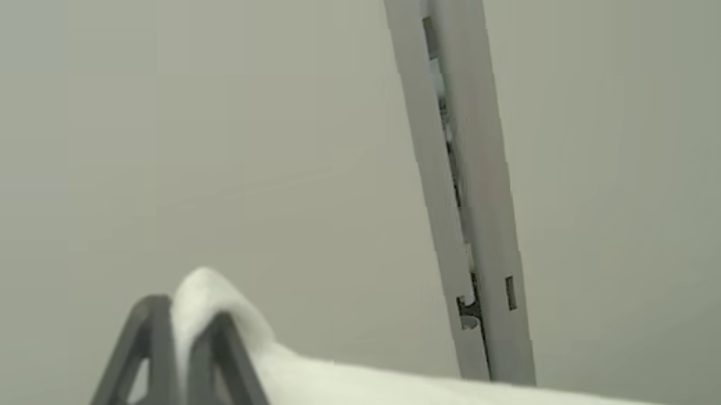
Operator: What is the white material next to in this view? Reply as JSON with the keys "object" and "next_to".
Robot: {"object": "white material", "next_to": "dark gripper fingers"}
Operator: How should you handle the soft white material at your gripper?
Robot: Pinch it gently without pulling hard.
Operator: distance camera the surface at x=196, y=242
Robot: 53.5 cm.
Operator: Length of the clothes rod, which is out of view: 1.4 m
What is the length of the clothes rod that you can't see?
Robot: 1.4 m
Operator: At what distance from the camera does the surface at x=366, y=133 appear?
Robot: 58.5 cm.
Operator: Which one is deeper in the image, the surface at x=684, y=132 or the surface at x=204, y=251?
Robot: The surface at x=684, y=132.
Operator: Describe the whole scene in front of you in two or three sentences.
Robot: A plain, pale greenish-grey surface fills most of the view, with a slotted grey rail running down it at a slight tilt. At the bottom, soft white material is at the dark gripper fingers and stretches off to the right.
